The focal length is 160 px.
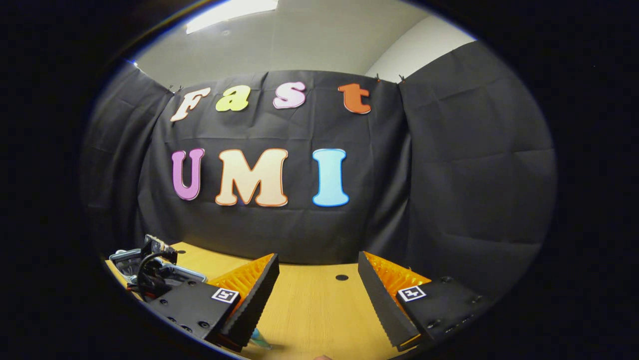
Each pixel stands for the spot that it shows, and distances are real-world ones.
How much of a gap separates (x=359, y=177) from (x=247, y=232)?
0.664 meters

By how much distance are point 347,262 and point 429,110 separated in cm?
113.5

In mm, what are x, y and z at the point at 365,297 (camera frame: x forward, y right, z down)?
(443, 179, 496)

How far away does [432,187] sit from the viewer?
0.709 m

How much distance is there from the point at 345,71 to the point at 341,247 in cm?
277.6

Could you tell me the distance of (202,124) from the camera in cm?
73.0

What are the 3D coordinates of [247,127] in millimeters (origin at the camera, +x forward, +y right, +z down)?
(781, -405, -359)

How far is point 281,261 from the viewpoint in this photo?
731mm

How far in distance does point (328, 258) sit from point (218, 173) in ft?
2.563

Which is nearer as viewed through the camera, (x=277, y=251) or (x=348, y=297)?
(x=348, y=297)

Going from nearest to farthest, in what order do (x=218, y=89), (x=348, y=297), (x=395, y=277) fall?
(x=395, y=277) → (x=348, y=297) → (x=218, y=89)

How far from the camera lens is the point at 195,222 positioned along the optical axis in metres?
0.675

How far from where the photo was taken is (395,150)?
2.860 ft

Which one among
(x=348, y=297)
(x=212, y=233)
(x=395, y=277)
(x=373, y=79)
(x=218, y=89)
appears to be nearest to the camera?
(x=395, y=277)

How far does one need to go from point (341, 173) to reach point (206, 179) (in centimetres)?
72.8

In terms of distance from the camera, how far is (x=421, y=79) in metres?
0.693

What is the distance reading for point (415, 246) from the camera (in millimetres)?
757

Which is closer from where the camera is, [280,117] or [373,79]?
[280,117]

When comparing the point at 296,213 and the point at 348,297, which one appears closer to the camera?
the point at 348,297

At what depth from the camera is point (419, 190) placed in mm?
800

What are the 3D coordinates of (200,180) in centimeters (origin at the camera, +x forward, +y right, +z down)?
(68.7, -64.4, -1.9)

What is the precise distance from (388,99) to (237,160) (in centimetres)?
107.1

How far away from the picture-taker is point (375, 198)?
2.682ft
